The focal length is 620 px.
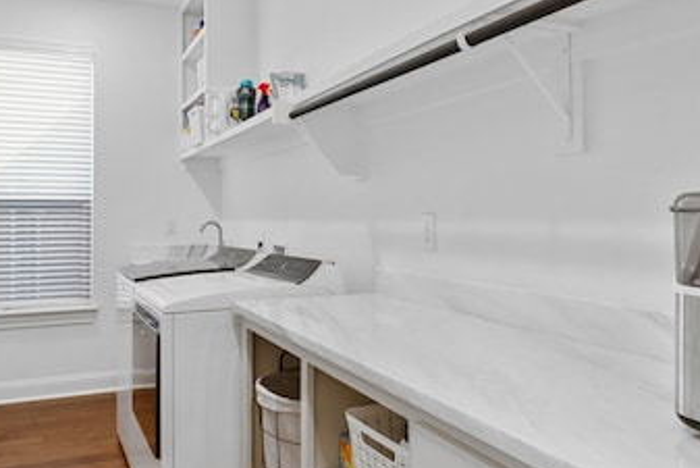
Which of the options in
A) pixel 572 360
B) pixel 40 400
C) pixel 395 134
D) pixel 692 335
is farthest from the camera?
pixel 40 400

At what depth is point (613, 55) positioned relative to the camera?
1353 millimetres

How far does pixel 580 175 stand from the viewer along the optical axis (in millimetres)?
1445

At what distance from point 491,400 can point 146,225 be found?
3.54 meters

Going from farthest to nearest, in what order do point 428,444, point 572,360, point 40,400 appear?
point 40,400 → point 572,360 → point 428,444

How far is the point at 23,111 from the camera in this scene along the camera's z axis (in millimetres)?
3778

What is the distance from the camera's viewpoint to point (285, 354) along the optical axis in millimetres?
2101

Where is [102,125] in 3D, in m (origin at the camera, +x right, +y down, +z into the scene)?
(-1.67, -0.73, 3.99)

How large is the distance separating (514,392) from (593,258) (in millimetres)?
505

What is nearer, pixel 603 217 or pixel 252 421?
pixel 603 217

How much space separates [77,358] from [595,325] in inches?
139

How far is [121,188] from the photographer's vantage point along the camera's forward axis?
4.05 m

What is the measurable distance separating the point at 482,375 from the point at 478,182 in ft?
2.47

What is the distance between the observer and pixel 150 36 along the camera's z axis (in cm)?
413

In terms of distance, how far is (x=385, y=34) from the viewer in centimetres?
224

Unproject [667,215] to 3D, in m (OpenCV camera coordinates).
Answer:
(0.62, -0.04, 1.26)

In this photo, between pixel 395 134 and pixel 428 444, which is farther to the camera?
pixel 395 134

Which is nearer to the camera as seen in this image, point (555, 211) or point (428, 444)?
point (428, 444)

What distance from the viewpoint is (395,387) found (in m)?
1.10

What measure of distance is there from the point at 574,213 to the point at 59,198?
345 centimetres

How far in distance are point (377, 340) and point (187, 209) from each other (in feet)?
10.1

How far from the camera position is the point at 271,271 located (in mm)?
2511

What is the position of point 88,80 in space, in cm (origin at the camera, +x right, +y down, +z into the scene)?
(-175, -103, 395)
